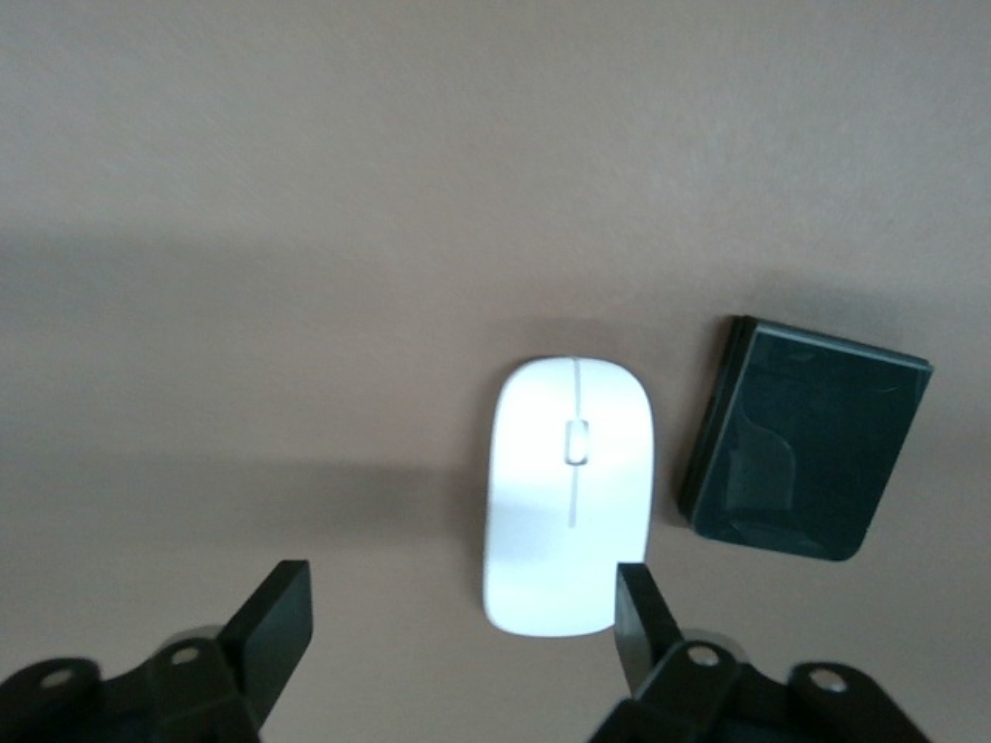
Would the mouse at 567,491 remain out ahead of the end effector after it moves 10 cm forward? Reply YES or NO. NO
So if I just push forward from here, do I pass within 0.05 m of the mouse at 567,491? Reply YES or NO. YES
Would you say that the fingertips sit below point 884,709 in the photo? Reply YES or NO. NO
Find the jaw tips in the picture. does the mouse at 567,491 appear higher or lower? higher
